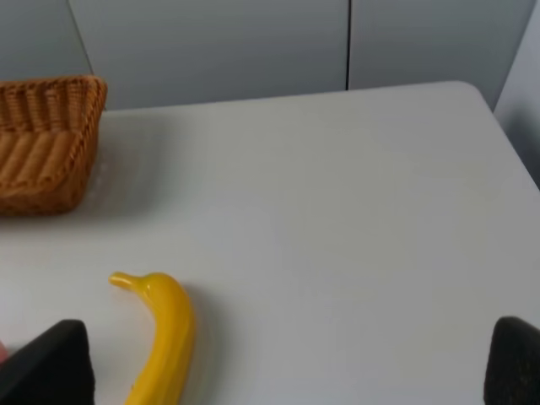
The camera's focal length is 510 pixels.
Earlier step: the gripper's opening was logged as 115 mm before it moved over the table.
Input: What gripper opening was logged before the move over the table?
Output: 115 mm
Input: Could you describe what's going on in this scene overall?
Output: A yellow banana and a brown basket sit on a mostly empty white table, with grey panels behind it. Dark gripper fingers show at the lower left and right edges, and a bit of something pinkish-red peeks out beside the left one.
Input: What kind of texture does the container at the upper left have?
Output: Woven, with ridges
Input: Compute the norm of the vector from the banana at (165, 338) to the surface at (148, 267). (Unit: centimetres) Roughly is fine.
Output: 10 cm
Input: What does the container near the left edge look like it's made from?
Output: It seems to be made of brown wicker or a similar woven material.
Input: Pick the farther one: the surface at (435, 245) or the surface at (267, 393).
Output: the surface at (435, 245)
